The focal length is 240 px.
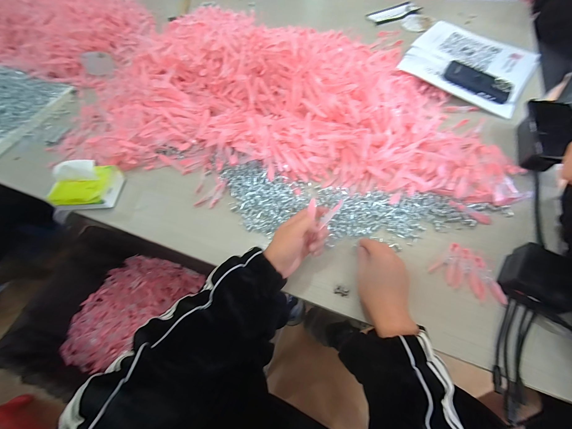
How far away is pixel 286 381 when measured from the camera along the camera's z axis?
3.142 feet

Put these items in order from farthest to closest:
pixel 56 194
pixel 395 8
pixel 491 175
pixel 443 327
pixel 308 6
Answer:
pixel 308 6 > pixel 395 8 > pixel 56 194 > pixel 491 175 > pixel 443 327

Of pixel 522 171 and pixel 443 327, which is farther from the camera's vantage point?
pixel 522 171

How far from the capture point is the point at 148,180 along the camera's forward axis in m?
0.56

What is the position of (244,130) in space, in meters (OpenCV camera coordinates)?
(-0.096, -0.193, 0.554)

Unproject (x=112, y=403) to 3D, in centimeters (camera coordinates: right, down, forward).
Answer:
(-19.3, 21.1, 26.9)

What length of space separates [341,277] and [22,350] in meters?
1.11

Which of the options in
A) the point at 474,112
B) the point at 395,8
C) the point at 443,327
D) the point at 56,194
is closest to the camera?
the point at 443,327

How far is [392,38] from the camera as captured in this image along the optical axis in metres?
0.77

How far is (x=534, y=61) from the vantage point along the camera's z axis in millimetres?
646

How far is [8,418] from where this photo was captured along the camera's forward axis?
962mm

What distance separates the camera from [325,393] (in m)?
0.92

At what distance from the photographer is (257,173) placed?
527 millimetres

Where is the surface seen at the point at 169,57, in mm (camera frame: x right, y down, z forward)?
(-289, -391, 599)

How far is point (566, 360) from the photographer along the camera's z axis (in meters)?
0.33

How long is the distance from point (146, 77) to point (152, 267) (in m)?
0.74

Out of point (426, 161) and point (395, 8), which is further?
point (395, 8)

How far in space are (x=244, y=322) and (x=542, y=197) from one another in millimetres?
581

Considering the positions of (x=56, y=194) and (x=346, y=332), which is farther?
(x=346, y=332)

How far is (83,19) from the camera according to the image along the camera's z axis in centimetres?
78.4

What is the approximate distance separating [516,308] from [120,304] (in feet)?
3.99

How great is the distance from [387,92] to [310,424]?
74.0cm

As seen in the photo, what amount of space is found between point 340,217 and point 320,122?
0.731ft
